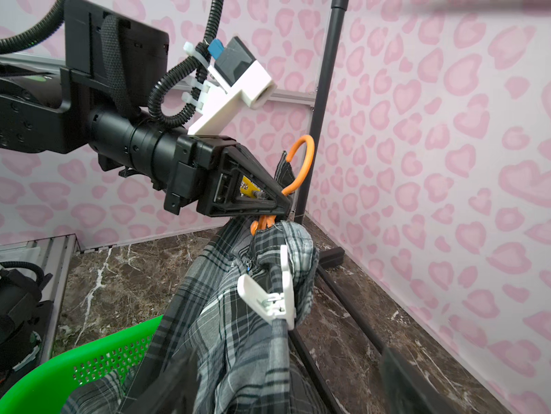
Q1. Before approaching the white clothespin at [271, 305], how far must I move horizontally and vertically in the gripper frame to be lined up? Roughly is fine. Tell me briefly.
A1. The gripper should go 1 centimetre left and 3 centimetres down.

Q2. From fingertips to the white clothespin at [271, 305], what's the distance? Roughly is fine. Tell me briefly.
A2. 6 centimetres, roughly.

